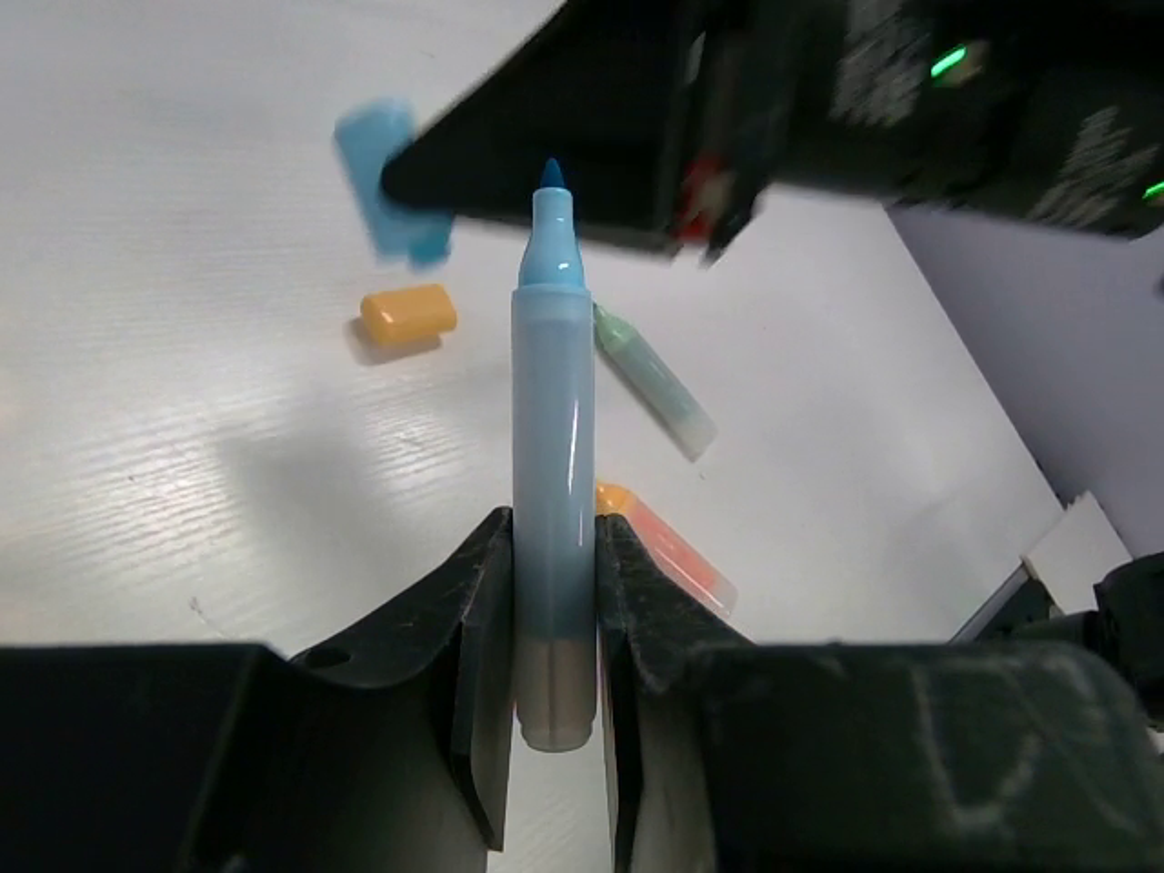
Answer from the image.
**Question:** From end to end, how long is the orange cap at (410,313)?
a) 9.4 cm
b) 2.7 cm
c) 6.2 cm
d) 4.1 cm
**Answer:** d)

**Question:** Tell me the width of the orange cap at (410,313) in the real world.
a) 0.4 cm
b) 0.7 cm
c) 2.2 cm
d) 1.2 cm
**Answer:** c)

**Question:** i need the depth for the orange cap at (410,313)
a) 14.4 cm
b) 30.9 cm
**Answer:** b)

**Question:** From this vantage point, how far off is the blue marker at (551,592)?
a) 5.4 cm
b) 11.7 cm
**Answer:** b)

